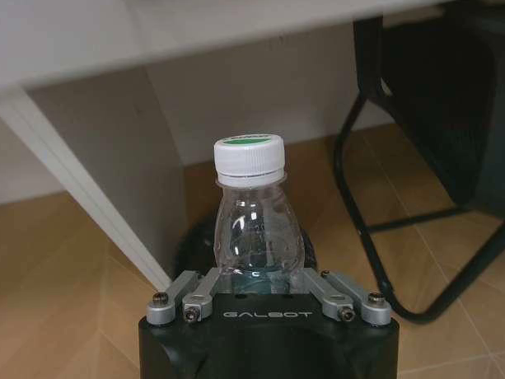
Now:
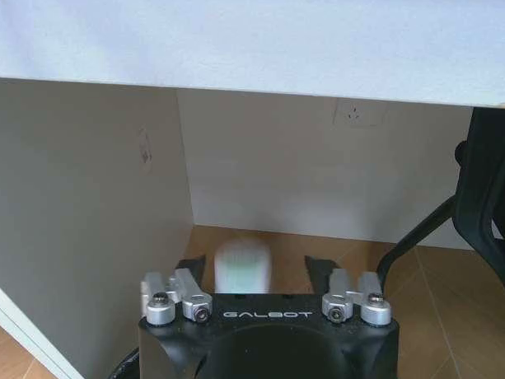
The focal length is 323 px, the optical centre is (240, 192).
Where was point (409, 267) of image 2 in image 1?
[358, 146]
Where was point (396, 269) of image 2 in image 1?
[349, 150]
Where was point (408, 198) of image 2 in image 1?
[343, 91]
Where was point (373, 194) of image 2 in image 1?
[316, 96]
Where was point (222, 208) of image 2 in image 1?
[200, 145]
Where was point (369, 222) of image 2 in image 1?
[319, 120]
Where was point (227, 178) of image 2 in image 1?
[197, 117]
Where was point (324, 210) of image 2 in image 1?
[282, 121]
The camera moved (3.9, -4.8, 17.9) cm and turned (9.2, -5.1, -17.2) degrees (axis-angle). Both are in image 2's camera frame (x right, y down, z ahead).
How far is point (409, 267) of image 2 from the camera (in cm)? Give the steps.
Match in image 1: (358, 146)
Lens distortion: small
Corrected for the turn = (358, 146) rotated by (-9.2, 5.1, 17.2) degrees = (392, 239)
Parallax in y = 239 − 267 = -28 px
Pixels from centre = 239 − 192 = 47 px
Depth = (focal length × move down − pixels from centre × move ahead) / parallax = (323 × (-4.8) − 47 × 17.9) / (-28) = (-1550.4 − 841.3) / (-28) = -2391.7 / (-28) = 85.4 cm
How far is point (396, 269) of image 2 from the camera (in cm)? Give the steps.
Match in image 1: (349, 150)
Lens distortion: small
Corrected for the turn = (349, 150) rotated by (-9.2, 5.1, 17.2) degrees = (382, 240)
Parallax in y = 240 − 269 = -29 px
Pixels from centre = 240 − 192 = 48 px
Depth = (focal length × move down − pixels from centre × move ahead) / parallax = (323 × (-4.8) − 48 × 17.9) / (-29) = (-1550.4 − 859.2) / (-29) = -2409.6 / (-29) = 83.1 cm
